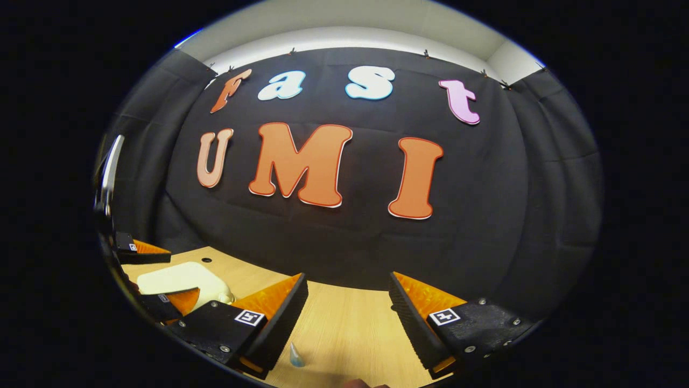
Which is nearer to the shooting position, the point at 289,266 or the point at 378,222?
the point at 378,222

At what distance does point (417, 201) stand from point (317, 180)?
0.318 meters

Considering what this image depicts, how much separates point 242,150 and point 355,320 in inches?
30.45

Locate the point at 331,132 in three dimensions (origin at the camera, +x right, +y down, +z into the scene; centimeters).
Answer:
(-4.7, -23.5, 51.5)

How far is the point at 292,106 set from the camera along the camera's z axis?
0.536 meters

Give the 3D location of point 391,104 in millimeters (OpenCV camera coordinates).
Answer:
(155, -360, 497)

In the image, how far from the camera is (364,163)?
51.3 cm

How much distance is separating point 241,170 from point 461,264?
92.6cm

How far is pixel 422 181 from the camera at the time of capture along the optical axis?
50.1cm

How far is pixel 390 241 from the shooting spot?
53.5 cm

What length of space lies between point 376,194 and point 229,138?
2.063ft

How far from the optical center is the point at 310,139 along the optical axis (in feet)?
1.707

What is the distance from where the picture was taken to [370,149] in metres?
0.508

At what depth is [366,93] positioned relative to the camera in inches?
20.00

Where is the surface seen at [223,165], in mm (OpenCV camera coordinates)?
(-490, -147, 558)

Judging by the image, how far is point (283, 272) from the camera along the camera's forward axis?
0.616 m

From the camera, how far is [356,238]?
0.544 m

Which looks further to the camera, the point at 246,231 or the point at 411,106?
the point at 246,231

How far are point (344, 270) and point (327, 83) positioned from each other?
80.0 cm

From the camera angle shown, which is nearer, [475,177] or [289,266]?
[475,177]

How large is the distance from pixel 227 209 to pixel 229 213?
0.018 m
